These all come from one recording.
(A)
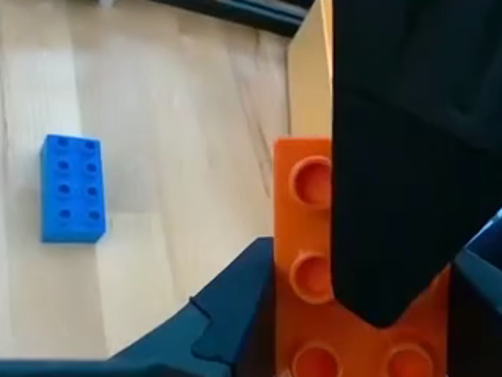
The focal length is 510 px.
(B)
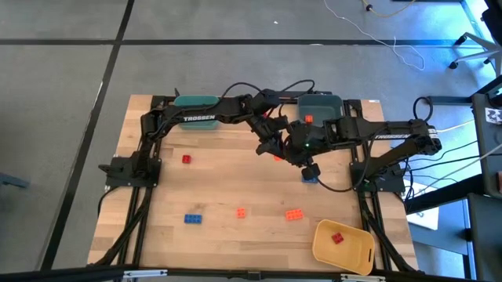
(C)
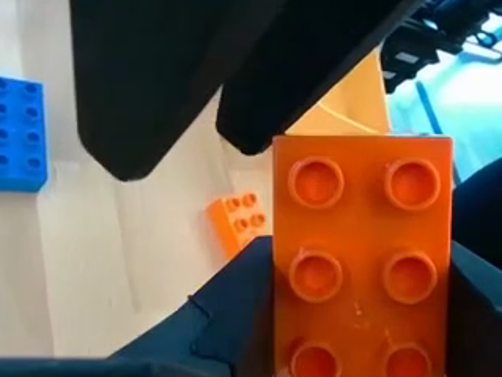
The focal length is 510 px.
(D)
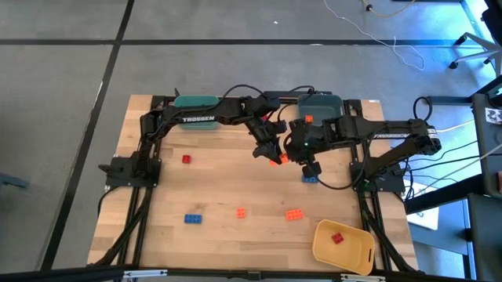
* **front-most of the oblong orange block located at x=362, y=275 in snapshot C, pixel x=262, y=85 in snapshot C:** The oblong orange block located at x=362, y=275 in snapshot C.
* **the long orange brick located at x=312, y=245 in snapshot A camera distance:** 0.095 m.
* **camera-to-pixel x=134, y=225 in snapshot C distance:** 0.345 m.
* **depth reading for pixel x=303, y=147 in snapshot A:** 0.095 m.
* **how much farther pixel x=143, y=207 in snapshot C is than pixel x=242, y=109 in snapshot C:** 0.237 m.
